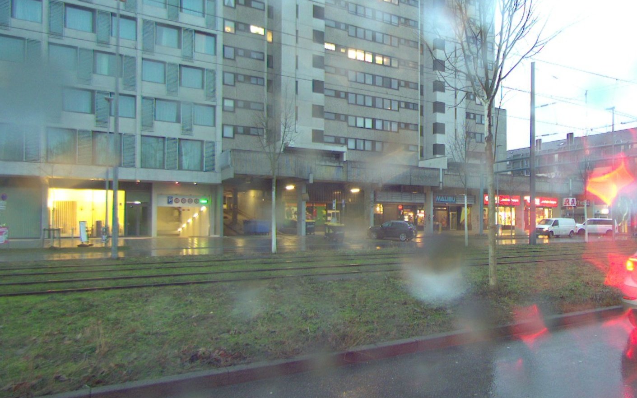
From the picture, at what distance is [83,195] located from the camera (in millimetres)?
35273

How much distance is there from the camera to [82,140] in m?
33.4

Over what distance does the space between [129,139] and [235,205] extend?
16.2m

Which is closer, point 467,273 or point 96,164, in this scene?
point 467,273

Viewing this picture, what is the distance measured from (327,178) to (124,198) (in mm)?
19496

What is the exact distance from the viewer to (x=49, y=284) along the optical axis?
8.30m

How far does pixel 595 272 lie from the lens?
9510 mm

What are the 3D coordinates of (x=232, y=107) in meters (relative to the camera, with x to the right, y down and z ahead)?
(-9.31, -9.60, 50.14)

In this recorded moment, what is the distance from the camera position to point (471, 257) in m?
13.1

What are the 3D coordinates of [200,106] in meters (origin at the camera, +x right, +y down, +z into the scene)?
(-9.72, -7.36, 38.31)

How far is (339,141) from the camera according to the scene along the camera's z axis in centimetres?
5531

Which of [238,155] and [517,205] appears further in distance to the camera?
[517,205]

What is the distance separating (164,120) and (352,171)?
1620 centimetres

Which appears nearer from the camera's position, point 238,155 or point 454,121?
point 238,155

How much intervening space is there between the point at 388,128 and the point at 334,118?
26.2ft

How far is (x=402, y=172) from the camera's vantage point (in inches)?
1704

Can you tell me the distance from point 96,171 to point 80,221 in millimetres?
5865

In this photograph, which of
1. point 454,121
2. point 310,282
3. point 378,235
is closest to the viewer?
point 310,282

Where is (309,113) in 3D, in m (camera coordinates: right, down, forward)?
(-0.93, -9.29, 51.05)

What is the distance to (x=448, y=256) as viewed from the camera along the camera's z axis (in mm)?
13936

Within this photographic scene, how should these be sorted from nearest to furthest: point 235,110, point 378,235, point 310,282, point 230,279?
point 310,282, point 230,279, point 378,235, point 235,110

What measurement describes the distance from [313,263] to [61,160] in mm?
27830

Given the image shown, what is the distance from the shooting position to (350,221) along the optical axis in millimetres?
48926
